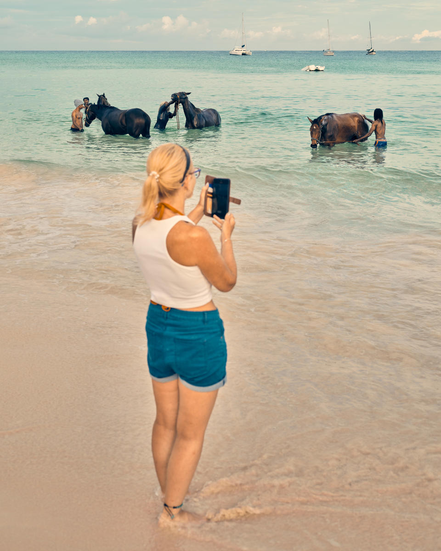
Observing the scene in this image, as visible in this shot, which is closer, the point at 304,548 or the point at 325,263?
the point at 304,548

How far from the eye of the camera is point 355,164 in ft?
44.8

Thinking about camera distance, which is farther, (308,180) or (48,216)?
(308,180)

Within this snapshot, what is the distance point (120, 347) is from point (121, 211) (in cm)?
493

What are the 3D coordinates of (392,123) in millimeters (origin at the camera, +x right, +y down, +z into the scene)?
(6810, -5994, 20562)

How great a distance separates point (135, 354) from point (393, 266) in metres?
3.62

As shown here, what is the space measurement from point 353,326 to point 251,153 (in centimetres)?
1139

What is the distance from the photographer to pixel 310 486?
285cm

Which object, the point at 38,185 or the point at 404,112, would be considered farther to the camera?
the point at 404,112

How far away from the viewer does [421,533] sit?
2.54 metres

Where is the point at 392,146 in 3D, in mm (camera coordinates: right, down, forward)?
(5330, -3995, 16094)

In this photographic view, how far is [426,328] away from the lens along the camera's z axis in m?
4.75

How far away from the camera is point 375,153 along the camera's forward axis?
49.3ft

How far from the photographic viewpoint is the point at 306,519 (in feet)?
8.55

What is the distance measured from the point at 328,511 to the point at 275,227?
6000 mm

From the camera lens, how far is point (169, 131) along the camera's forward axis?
20.4m

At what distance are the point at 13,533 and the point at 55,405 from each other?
110cm

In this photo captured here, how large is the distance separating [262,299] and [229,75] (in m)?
62.9

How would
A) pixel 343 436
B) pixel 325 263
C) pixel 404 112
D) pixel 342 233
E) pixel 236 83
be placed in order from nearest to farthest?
pixel 343 436
pixel 325 263
pixel 342 233
pixel 404 112
pixel 236 83

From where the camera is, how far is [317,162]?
14.0 meters

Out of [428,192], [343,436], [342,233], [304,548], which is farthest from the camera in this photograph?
[428,192]

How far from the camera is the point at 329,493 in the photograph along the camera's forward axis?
279cm

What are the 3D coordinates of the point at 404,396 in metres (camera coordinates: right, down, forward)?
(1.32, 0.86, 3.73)
